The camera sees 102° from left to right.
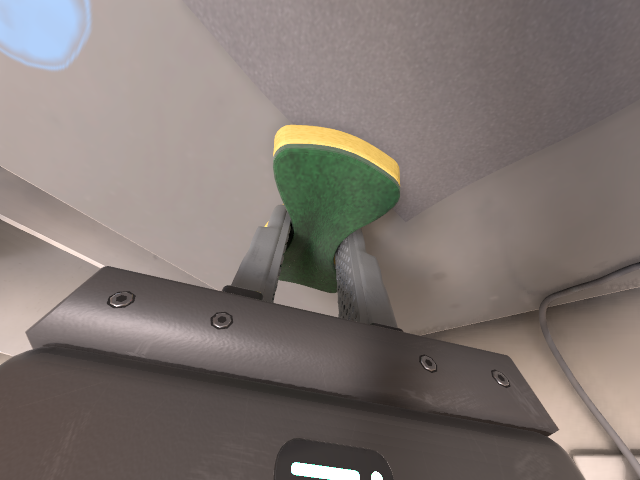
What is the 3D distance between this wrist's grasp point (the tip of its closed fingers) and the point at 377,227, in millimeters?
86

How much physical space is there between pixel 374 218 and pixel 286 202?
0.043m

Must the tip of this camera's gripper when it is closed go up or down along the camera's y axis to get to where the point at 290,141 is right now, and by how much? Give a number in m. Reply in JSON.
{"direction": "up", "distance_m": 0.037}

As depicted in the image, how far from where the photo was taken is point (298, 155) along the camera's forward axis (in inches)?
4.26

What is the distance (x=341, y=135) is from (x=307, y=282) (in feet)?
0.314

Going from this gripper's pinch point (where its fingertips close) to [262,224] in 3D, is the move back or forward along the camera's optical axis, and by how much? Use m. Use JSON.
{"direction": "forward", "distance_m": 0.077}

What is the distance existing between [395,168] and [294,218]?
0.182 feet

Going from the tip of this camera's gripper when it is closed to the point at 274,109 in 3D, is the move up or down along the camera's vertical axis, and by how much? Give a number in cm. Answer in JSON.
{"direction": "up", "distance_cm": 7.4}

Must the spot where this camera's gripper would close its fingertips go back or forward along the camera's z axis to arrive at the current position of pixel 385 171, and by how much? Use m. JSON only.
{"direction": "back", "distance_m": 0.036}

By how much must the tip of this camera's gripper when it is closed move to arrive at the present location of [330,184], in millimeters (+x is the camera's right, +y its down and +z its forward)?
(8, -19, -34)

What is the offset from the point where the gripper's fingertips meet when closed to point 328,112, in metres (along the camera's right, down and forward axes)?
(0.008, -0.071, 0.004)

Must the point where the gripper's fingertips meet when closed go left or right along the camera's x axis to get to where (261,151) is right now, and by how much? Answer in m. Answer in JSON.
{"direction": "left", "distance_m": 0.038}

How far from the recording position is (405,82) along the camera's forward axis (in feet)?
0.467

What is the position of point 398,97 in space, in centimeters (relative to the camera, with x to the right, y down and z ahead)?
(4.5, -8.1, 14.8)

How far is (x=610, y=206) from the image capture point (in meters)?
0.188

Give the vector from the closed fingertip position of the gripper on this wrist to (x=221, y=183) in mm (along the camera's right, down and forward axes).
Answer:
(-74, -38, 49)

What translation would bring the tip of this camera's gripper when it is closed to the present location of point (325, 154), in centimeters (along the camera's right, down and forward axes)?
(0.5, -3.0, -4.4)

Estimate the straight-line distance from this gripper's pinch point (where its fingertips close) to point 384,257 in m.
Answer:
0.117

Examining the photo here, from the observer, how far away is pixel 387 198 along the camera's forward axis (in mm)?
117

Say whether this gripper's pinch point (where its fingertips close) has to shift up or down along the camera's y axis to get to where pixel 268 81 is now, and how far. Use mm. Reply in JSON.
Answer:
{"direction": "up", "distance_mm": 84}
